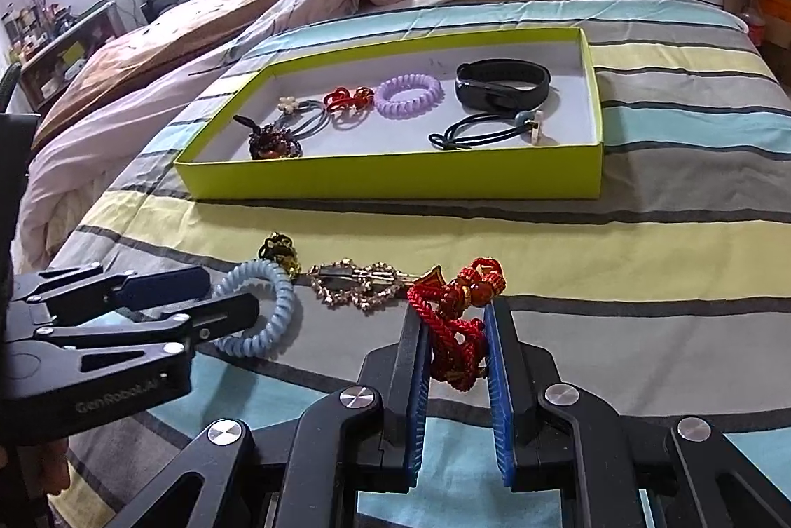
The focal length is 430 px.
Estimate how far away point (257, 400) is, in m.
0.161
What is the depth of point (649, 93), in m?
0.272
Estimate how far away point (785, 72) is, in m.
1.056
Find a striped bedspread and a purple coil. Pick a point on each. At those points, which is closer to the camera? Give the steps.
Striped bedspread: at (715, 286), depth ≈ 16.1 cm
Purple coil: at (431, 93), depth ≈ 30.1 cm
Compare the depths: 16.1 < 30.1
Closer to the camera: striped bedspread
